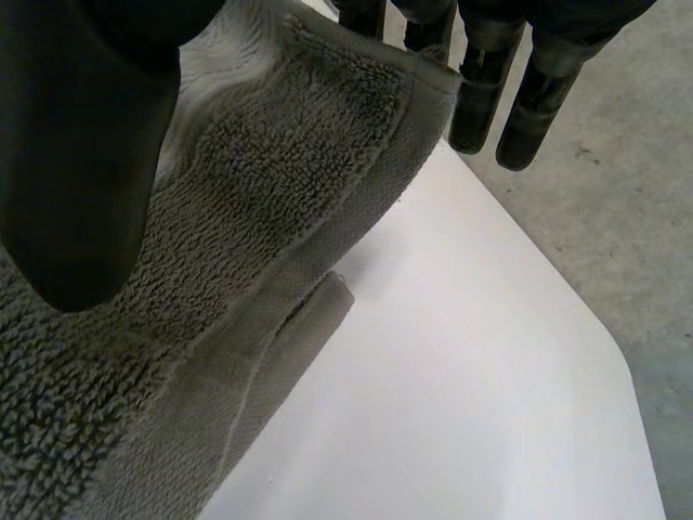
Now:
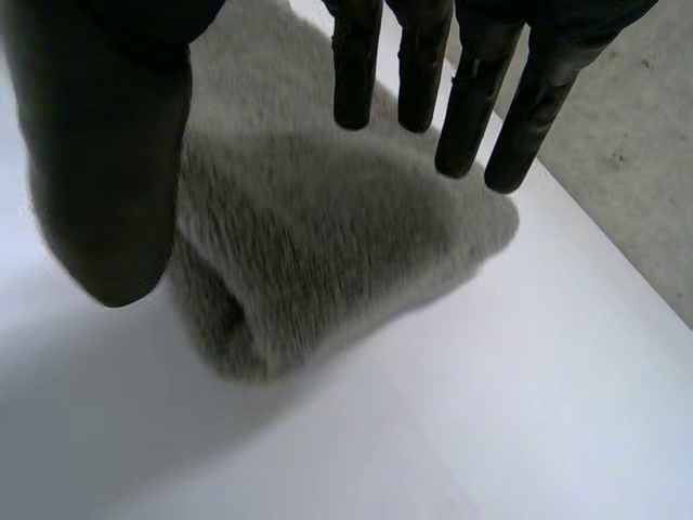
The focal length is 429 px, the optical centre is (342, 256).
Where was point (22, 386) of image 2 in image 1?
out of view
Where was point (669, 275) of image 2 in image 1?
[500, 171]
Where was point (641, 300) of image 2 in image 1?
[465, 200]
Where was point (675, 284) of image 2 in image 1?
[505, 180]
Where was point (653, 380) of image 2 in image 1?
[457, 293]
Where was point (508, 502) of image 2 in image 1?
out of view
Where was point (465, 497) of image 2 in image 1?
out of view
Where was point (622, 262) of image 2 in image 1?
[450, 160]
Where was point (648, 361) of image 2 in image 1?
[455, 270]
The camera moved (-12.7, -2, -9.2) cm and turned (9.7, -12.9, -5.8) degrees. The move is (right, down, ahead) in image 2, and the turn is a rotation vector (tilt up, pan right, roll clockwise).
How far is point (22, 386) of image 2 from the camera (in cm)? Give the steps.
In image 1: out of view, so can't triangulate
Depth: about 11.5 cm
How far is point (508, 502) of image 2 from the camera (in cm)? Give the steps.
In image 1: out of view, so can't triangulate
Depth: about 18.8 cm
